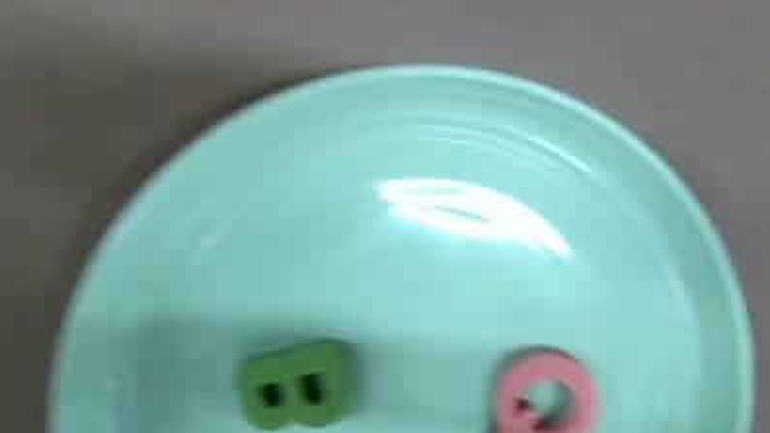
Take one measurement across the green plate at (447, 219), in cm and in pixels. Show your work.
Actual size: about 19.6 cm
Edges: (53, 384), (751, 384)
Apparent size = 751 - 53 = 698 px
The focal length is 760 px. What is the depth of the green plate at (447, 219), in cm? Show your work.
Depth = focal length * actual size / apparent size = 760 * 19.6 / 698 = 21.3 cm
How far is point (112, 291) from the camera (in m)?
0.20
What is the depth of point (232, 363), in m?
0.22
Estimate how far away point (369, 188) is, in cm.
21.6
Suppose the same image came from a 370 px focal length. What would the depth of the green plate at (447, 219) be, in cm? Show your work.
Depth = focal length * actual size / apparent size = 370 * 19.6 / 698 = 10.4 cm
